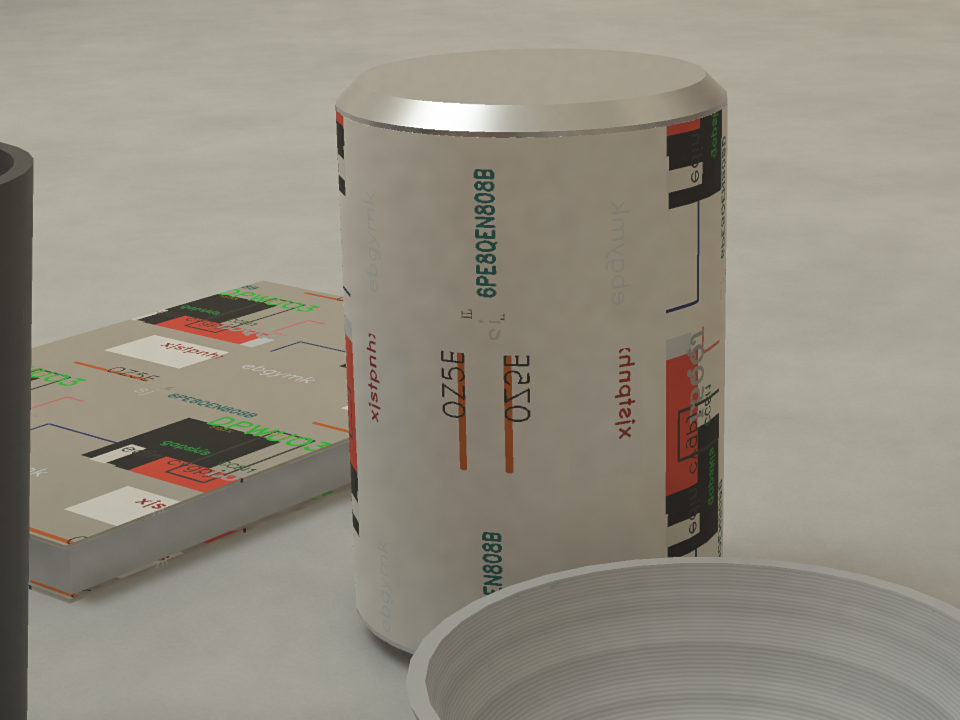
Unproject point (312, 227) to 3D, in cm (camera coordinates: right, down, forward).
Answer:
(-6.0, -4.7, 78.1)

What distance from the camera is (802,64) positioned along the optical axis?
110.9 cm

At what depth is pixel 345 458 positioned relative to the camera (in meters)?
0.515

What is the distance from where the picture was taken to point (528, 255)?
0.384 m

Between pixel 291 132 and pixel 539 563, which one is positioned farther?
pixel 291 132

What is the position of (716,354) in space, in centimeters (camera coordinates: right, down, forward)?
(4.5, -0.1, 41.2)

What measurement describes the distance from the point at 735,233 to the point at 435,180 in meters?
0.386

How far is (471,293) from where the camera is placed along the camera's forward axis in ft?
1.272

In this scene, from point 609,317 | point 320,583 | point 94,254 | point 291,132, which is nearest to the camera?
point 609,317

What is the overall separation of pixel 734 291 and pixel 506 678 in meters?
0.334

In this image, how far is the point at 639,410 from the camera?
39.7cm

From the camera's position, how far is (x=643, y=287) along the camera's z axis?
1.282 feet

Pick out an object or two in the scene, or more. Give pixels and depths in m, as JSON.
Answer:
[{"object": "can", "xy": [529, 321], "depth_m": 0.387}]

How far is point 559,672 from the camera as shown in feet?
1.228

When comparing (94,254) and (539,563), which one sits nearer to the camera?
(539,563)

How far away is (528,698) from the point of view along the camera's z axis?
0.368 metres

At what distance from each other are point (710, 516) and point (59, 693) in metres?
0.128

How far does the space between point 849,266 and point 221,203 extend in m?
0.247
